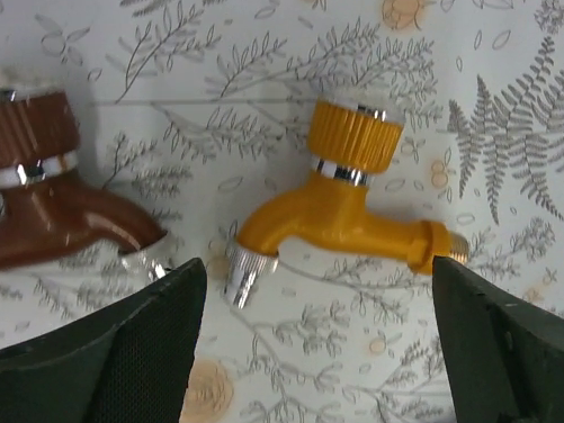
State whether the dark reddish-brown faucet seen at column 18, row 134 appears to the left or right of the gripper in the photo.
left
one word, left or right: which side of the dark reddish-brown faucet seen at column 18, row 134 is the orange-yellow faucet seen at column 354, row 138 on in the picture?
right
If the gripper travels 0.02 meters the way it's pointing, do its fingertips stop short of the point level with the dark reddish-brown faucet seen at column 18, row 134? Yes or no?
Yes.
